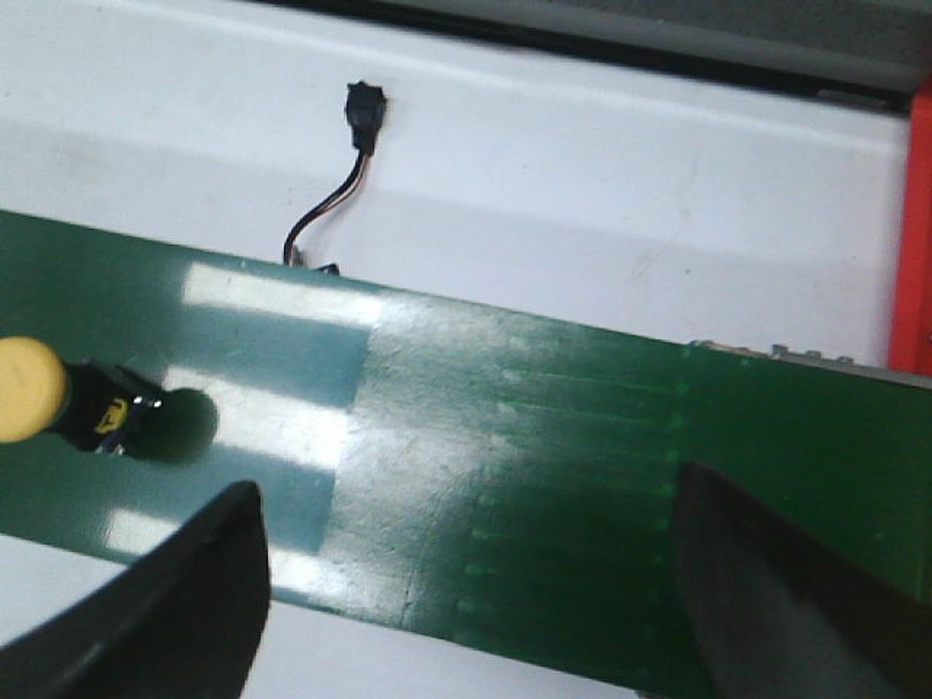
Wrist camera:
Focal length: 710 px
To place the small black connector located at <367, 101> at the cap located at <34, 379>, the robot would have to move it horizontally to the left in the image.
versus the small black connector, the cap located at <34, 379> in camera depth: closer
The vertical direction in the image that takes the gripper toward the small black connector is up.
